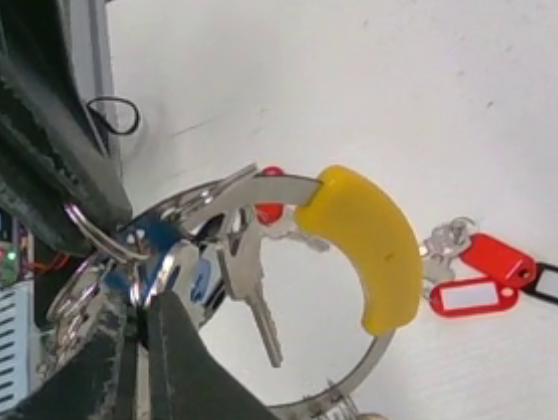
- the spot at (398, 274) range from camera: 19.9 cm.
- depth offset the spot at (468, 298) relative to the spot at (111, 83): -21.6 cm.
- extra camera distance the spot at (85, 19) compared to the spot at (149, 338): 63.5 cm.
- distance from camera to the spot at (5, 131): 12.0 cm.
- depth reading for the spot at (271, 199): 17.4 cm.
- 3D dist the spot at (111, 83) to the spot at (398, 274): 53.6 cm.
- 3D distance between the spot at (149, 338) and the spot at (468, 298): 37.9 cm.
